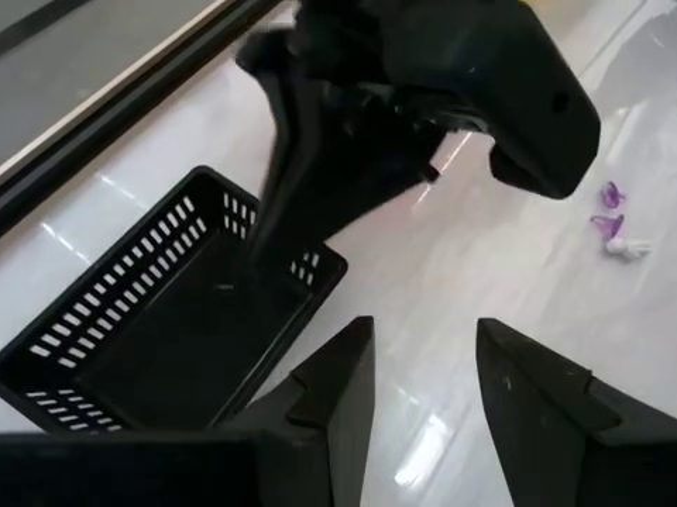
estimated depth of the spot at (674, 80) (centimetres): 43
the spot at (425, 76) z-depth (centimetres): 11
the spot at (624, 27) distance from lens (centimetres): 46
